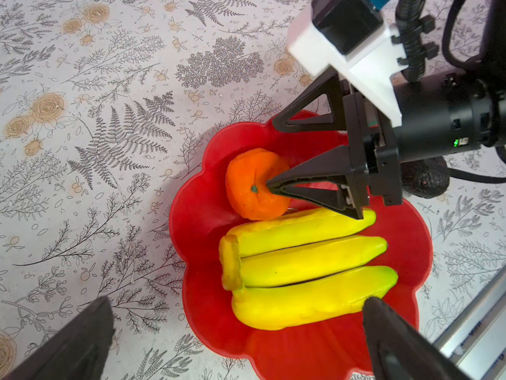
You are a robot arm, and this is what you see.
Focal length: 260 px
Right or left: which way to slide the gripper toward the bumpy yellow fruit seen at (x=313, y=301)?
Right
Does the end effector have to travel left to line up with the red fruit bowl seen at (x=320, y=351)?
No
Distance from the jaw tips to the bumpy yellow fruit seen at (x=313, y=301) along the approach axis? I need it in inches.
3.5 in
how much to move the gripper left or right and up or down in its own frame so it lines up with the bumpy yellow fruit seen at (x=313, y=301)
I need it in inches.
Right: 2.6 in / down: 4.7 in
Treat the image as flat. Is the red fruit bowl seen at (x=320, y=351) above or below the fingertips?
Below
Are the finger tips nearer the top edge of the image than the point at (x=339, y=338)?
Yes
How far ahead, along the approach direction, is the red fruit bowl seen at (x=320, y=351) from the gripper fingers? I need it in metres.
0.069 m
